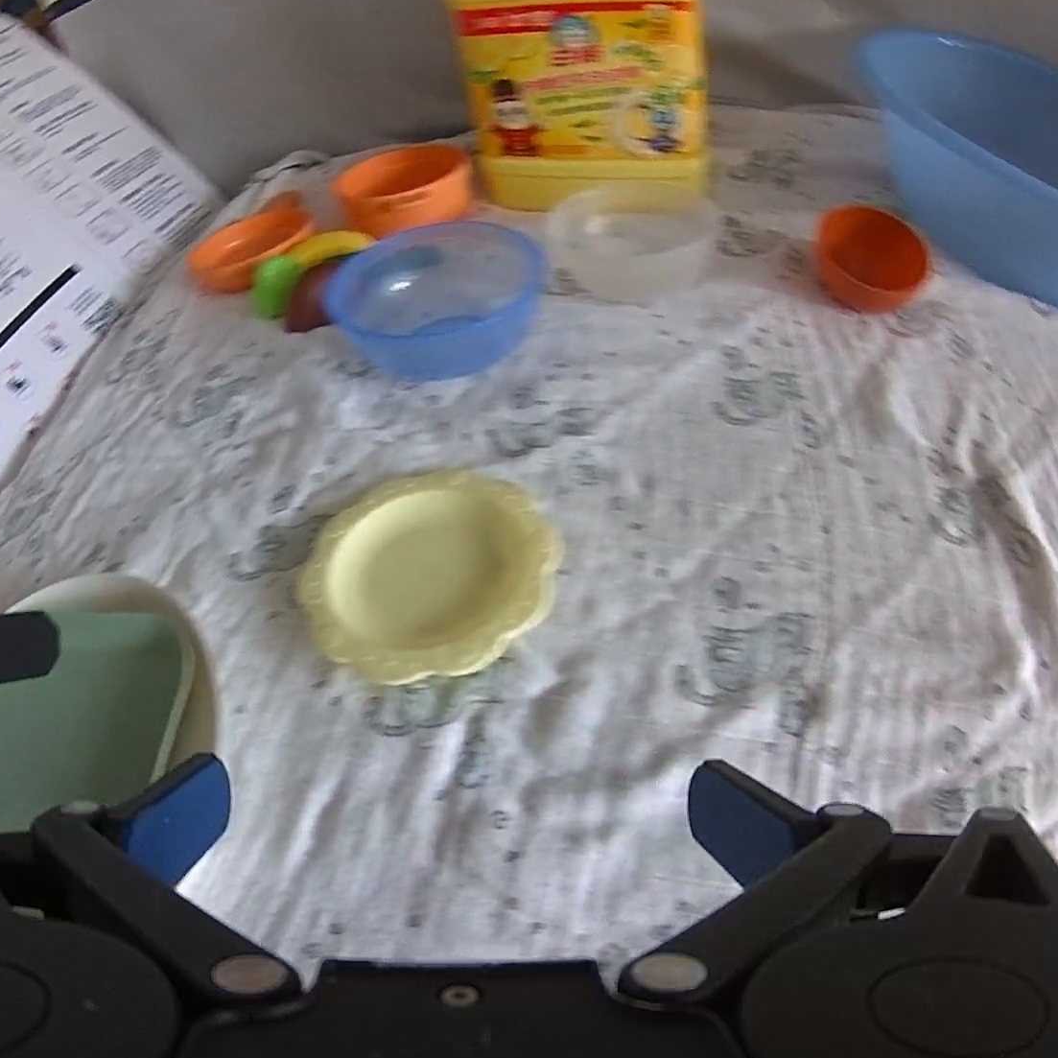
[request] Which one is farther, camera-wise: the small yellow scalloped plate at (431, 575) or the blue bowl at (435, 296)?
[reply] blue bowl
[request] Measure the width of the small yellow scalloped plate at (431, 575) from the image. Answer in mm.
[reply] 102
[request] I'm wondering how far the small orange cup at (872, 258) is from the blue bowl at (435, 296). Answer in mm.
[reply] 247
